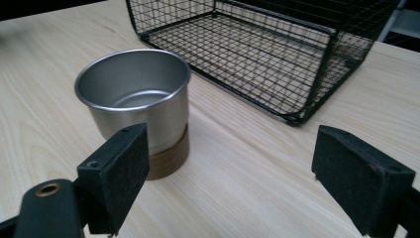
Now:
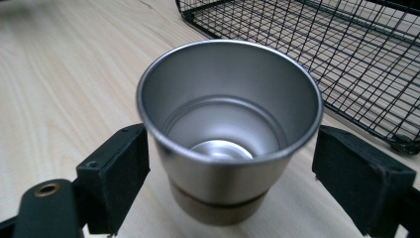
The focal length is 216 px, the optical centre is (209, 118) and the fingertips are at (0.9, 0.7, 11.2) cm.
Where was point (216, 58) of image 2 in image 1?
[138, 61]
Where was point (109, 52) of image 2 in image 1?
[74, 68]
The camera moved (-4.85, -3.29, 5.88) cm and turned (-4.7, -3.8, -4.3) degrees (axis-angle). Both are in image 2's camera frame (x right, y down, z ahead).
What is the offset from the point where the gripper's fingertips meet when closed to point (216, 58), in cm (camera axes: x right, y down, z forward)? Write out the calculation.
Match in image 1: (138, 61)
Lens distortion: small
Corrected for the turn = (138, 61) rotated by (4.7, 3.8, 4.3) degrees = (157, 38)
Parallax in x = 157 − 216 = -59 px
Pixels from centre = 157 − 209 = -52 px
Depth = (focal length × move right − pixels from centre × move ahead) ÷ parallax = (216 × (-4.85) − (-52) × 5.88) ÷ (-59) = (-1047.6 − (-305.76)) ÷ (-59) = -741.84 ÷ (-59) = 12.6 cm
Right of the camera = (x − centre x) × depth ÷ focal length = (216 − 209) × 12.6 ÷ 216 = 0.4 cm
Down from the camera = (y − centre y) × depth ÷ focal length = (58 − 118) × 12.6 ÷ 216 = -3.5 cm
From the fingertips = (right, down, depth) − fingertips = (0.4, -3.5, 12.6) − (0.9, 0.7, 11.2) = (-0.5, -4.2, 1.4) cm
If I closed now, would that point be between the fingertips? no
